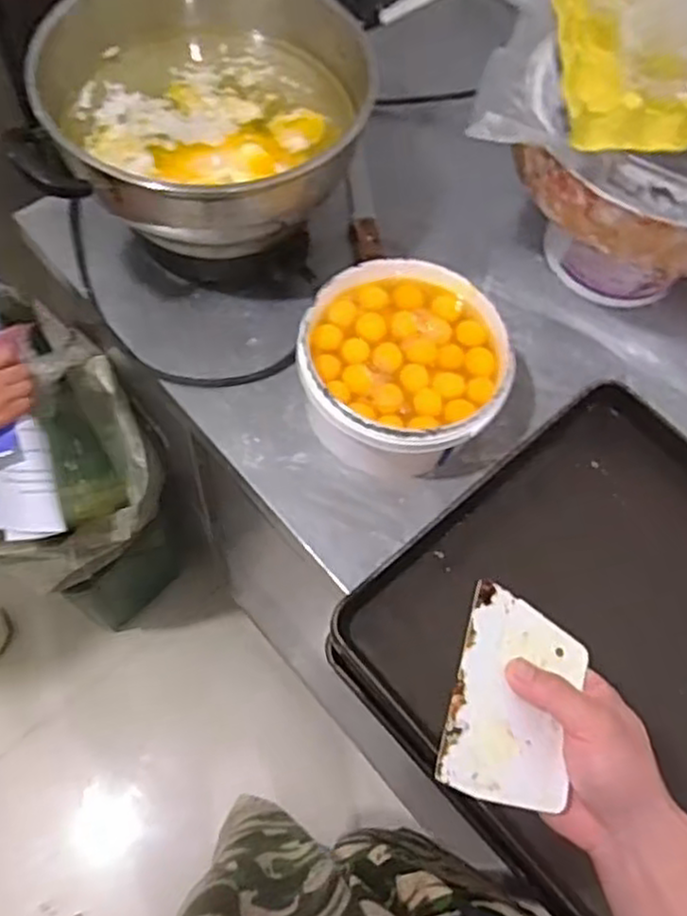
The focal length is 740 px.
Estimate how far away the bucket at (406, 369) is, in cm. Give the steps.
Endpoints: (295, 365), (516, 365)
Physical size ≈ 23.0 cm
Apparent size = 516 - 295 = 221 px
Distance = focal length × physical size / apparent size = 740 × 23.0 / 221 = 77.0 cm
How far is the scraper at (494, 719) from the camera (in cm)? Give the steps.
Endpoints: (523, 599), (479, 800)
Physical size ≈ 12.4 cm
Apparent size = √((523 - 479)² + (800 - 599)²) = 206 px
Distance = focal length × physical size / apparent size = 740 × 12.4 / 206 = 44.5 cm
